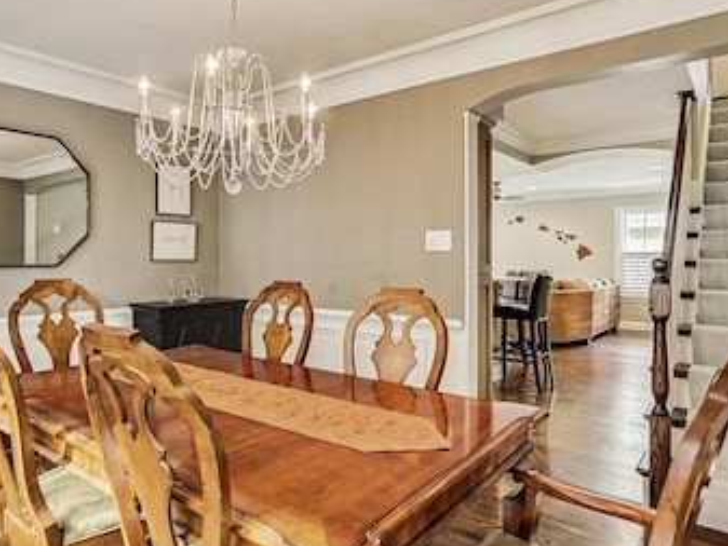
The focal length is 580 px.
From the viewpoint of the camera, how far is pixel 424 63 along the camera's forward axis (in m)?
3.82

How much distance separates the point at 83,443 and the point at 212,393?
1.89 ft

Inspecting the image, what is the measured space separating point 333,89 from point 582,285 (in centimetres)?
562

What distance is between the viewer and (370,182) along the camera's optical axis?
13.4 ft

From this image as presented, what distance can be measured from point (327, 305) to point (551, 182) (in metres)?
6.49

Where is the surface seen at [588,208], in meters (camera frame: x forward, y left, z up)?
(11.31, -3.81, 1.07)

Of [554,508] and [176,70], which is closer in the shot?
[554,508]

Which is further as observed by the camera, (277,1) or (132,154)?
(132,154)

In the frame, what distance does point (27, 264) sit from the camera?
136 inches

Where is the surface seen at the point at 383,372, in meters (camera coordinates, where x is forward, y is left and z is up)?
(2.45, -0.06, -0.42)

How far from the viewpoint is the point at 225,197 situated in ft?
15.8

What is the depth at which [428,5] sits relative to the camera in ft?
10.5

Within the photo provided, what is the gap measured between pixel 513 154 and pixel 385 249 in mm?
3044

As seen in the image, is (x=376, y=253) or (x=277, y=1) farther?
(x=376, y=253)

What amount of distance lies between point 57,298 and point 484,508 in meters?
2.88

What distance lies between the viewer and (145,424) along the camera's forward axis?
1026 millimetres

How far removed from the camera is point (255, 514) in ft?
3.56

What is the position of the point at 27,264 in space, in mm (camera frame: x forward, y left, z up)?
(3463, 2201, 61)

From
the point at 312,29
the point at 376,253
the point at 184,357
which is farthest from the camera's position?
the point at 376,253

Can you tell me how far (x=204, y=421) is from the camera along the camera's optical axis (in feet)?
3.04

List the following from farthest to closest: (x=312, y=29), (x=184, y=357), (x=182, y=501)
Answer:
(x=312, y=29), (x=184, y=357), (x=182, y=501)

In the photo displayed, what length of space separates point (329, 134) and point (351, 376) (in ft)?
7.76

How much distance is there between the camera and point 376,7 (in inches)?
125
